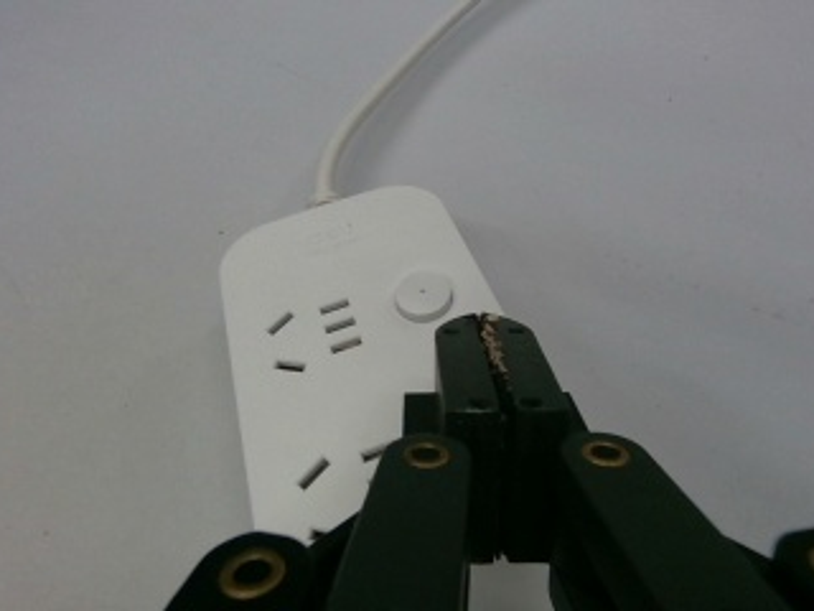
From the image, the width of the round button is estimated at 1.4 centimetres.
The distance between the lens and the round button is 13.8 centimetres.
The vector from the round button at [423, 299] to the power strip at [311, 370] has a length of 3.2 centimetres.
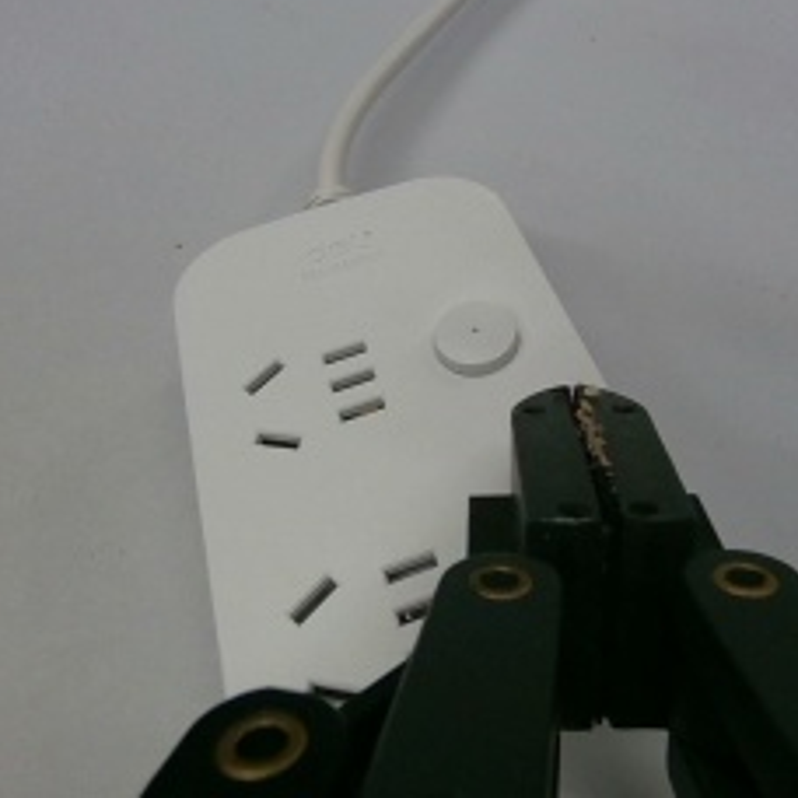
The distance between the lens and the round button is 12.9 centimetres.
